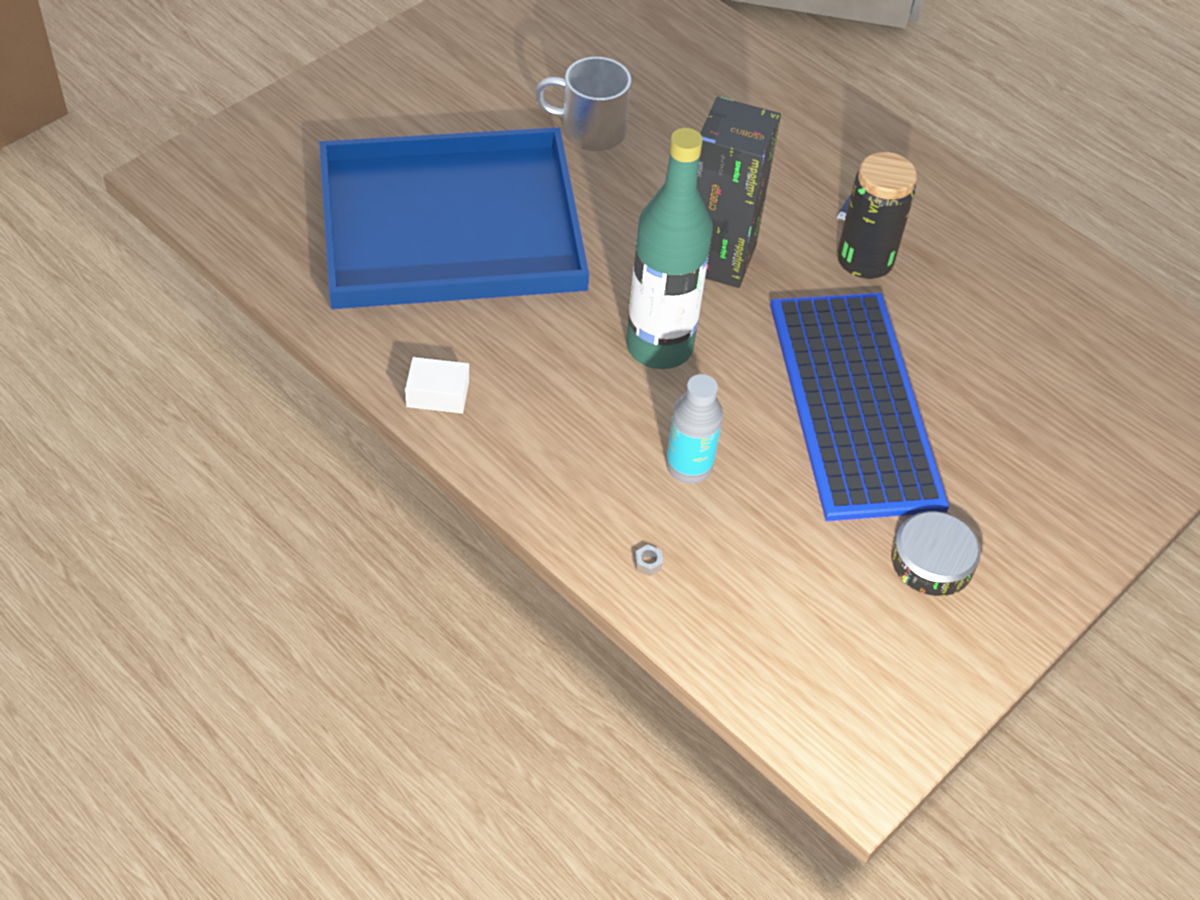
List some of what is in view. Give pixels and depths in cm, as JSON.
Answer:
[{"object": "keyboard", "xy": [857, 408], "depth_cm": 173.9}, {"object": "can", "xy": [935, 553], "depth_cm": 160.8}]

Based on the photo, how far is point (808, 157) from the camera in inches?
78.81

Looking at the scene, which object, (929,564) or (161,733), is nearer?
(929,564)

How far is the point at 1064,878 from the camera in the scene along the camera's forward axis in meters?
2.13

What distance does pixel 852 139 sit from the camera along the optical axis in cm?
202.7

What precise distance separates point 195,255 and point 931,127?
163.8 cm

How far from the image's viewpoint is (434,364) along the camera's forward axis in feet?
5.66

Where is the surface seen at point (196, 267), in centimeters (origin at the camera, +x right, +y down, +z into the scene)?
(-46.4, -21.0, 186.0)

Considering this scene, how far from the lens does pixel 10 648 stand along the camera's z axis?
224.4cm

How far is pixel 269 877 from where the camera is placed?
2066 mm

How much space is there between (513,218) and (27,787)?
38.99 inches

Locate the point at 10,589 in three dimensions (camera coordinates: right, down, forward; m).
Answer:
(-0.839, 0.199, 2.302)

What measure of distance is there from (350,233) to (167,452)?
74.1cm

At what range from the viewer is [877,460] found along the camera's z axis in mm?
1698

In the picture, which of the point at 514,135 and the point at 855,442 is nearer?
the point at 855,442

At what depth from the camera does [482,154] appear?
1967 millimetres

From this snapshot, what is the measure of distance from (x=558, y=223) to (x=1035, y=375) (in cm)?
57.4

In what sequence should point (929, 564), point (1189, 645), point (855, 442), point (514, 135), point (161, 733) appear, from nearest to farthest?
point (929, 564)
point (855, 442)
point (514, 135)
point (161, 733)
point (1189, 645)
